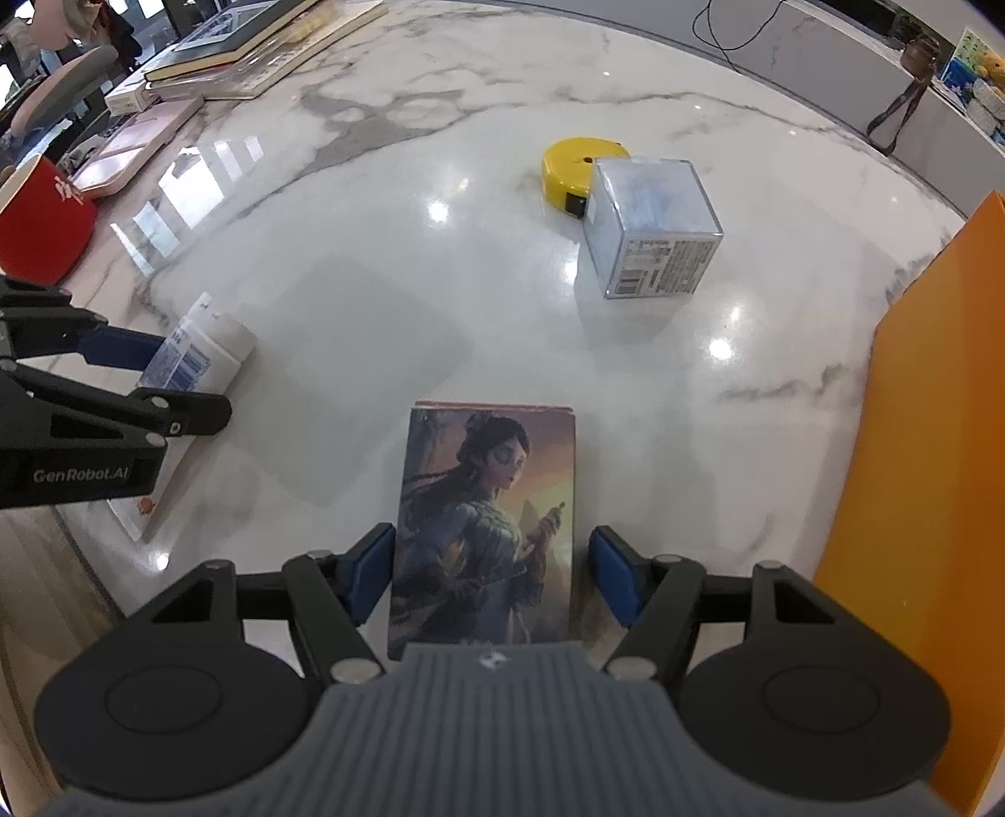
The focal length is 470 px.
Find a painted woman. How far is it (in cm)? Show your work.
Pixel: (487, 527)
Edges: (399, 524), (545, 564)
Size in the image = √((545 − 399)² + (564 − 524)²) = 151 px
Actual size ≈ 4.3 cm
Depth = focal length × actual size / size in the image = 470 × 4.3 / 151 = 13.4 cm
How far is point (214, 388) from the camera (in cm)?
17.6
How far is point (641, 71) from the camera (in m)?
0.285
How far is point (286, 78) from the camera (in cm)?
31.0
